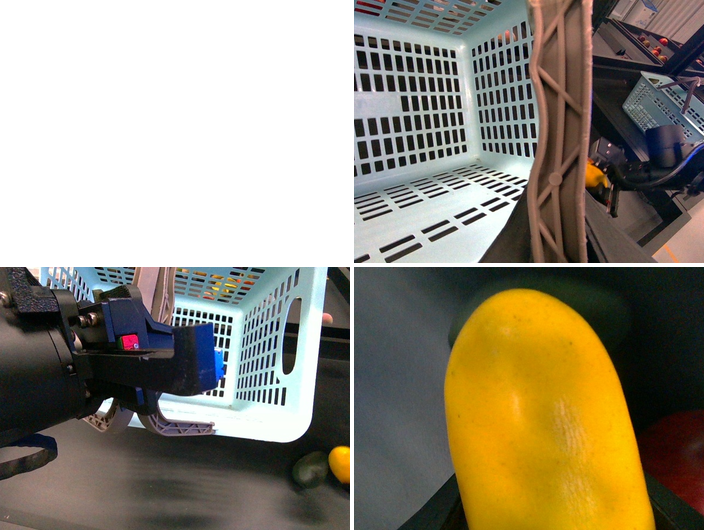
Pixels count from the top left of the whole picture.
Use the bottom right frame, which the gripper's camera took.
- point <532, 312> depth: 2.5 inches
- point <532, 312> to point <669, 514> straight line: 2.8 inches
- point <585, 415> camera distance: 2.4 inches
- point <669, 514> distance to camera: 2.7 inches
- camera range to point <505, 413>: 2.4 inches
